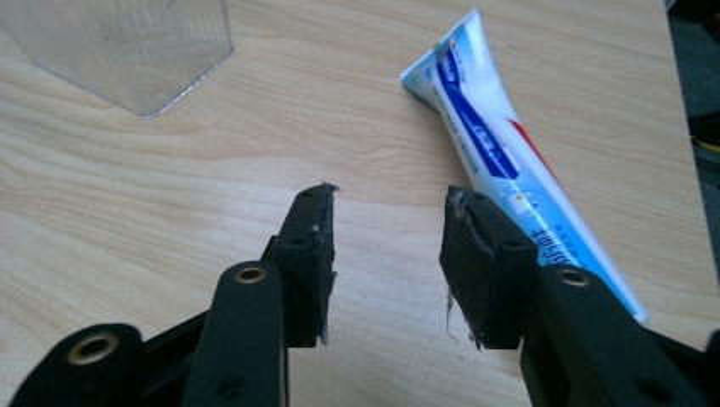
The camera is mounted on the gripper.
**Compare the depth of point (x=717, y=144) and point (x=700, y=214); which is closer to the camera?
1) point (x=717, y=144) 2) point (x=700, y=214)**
2

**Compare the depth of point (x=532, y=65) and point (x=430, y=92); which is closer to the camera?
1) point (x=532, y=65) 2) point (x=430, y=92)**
2

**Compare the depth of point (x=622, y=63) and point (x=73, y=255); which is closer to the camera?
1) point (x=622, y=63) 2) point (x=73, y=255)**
2

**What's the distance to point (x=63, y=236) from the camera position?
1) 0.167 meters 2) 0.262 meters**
1

